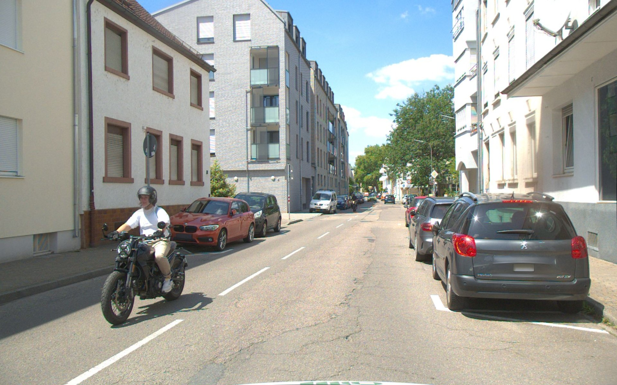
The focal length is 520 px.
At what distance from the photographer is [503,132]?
806 inches

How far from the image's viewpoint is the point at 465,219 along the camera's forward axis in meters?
6.54

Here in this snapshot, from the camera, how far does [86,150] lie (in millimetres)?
14184

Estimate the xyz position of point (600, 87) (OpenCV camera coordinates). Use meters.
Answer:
(6.11, -2.08, 11.05)

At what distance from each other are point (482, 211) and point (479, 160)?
64.5 feet

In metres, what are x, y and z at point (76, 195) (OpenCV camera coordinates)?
(-6.28, 0.17, 13.76)

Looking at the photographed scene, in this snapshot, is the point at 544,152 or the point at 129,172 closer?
the point at 544,152

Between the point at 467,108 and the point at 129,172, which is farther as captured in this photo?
the point at 467,108

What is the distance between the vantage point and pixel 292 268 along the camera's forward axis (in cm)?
1004

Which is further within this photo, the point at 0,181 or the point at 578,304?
the point at 0,181

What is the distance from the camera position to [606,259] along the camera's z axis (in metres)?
10.5

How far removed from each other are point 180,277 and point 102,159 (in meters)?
8.82

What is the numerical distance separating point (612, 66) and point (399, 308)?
23.3 feet

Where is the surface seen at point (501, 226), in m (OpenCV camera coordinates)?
(2.29, 0.44, 6.32)

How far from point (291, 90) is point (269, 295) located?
122ft

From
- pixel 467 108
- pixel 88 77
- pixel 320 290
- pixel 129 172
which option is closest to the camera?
pixel 320 290

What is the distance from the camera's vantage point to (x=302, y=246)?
14891 millimetres

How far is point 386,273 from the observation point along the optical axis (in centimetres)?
960

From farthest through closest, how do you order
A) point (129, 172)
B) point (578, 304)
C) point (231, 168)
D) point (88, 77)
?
point (231, 168), point (129, 172), point (88, 77), point (578, 304)

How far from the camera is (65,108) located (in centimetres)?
1347

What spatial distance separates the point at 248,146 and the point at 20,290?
3302 centimetres

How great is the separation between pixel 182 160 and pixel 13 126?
9.02 m

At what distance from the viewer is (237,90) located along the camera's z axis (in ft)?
135
